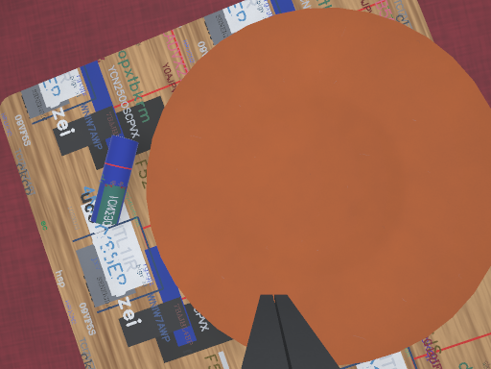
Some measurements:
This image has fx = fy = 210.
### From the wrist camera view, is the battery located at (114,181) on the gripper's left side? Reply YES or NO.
YES

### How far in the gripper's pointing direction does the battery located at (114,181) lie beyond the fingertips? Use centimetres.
5.2 cm in the pointing direction.

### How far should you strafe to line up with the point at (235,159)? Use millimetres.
My estimate is 22 mm left.

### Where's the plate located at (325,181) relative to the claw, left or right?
My answer: right.

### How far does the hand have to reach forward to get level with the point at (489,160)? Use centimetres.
Roughly 4.2 cm.

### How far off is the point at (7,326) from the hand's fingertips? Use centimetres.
It's 23.2 cm.

